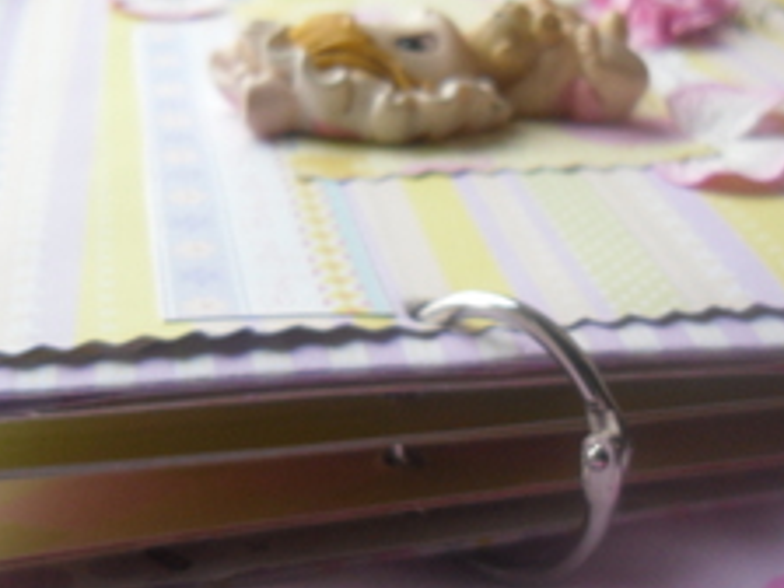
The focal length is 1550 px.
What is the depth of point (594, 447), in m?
0.156
